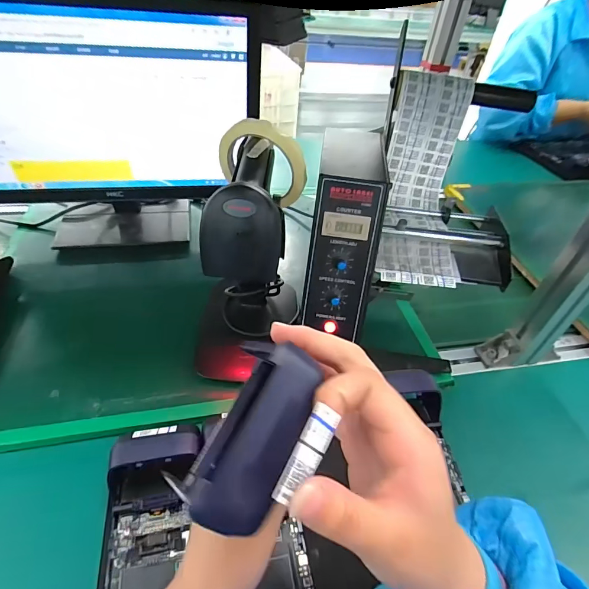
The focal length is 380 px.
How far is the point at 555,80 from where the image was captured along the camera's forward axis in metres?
1.027

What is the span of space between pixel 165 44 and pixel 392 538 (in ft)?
1.744

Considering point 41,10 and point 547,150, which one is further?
point 547,150

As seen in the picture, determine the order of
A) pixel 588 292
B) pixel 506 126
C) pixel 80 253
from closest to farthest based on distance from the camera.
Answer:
1. pixel 588 292
2. pixel 80 253
3. pixel 506 126

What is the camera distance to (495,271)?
424 millimetres

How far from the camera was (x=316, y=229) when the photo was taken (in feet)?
1.296

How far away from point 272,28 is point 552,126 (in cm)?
102.7

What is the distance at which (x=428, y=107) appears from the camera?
1.420ft

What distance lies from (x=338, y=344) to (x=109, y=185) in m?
0.526

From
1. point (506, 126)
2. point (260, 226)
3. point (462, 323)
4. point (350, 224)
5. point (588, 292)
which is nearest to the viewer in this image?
point (260, 226)

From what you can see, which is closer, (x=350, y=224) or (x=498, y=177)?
(x=350, y=224)

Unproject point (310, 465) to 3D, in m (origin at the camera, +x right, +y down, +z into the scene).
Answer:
(0.006, 0.065, 0.145)

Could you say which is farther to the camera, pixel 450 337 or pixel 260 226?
pixel 450 337

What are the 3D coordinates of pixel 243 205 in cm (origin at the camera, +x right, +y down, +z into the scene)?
(-4.0, -7.0, 30.0)

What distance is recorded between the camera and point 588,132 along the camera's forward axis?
3.263ft

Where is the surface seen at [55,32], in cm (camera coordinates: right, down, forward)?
(-26.7, -29.2, 42.3)

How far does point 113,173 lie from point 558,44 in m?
1.175

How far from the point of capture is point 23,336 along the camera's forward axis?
47.4 centimetres

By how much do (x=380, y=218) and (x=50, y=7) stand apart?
418 millimetres

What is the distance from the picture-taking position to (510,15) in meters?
1.842

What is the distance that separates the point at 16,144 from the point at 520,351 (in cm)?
74.1

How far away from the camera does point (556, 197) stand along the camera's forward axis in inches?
42.64

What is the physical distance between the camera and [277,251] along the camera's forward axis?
32.8cm
